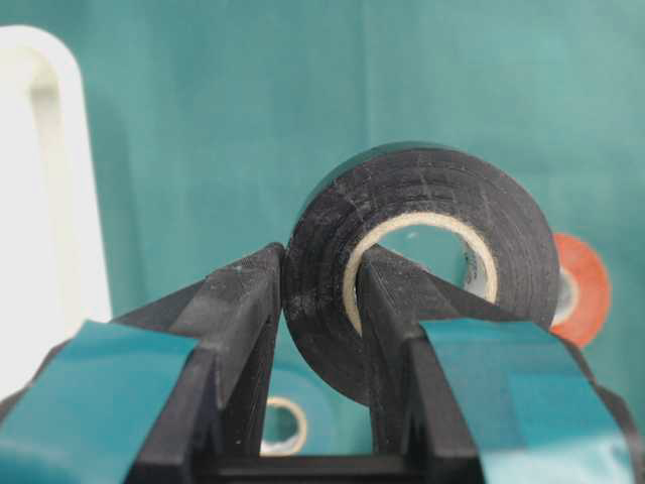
What depth does the camera see point <341, 119> at in millimetres?
Answer: About 389 mm
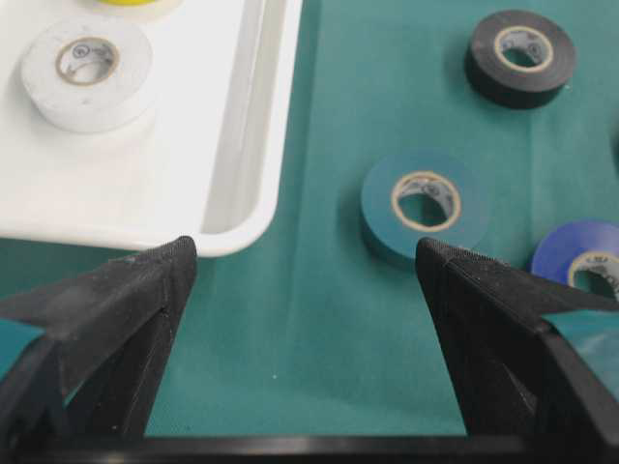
What depth does the camera see point <501, 358> at in millimetres?
Answer: About 114 mm
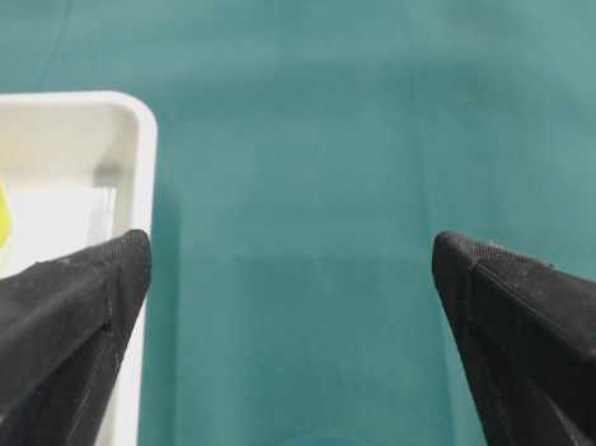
What depth does the camera see point <32, 74> at in millimetres?
Answer: About 527 mm
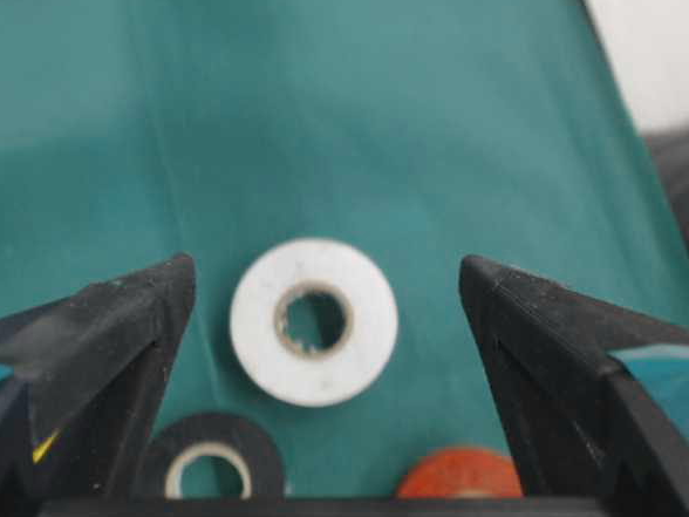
What depth does the camera see point <16, 192> at in millimetres?
Answer: About 367 mm
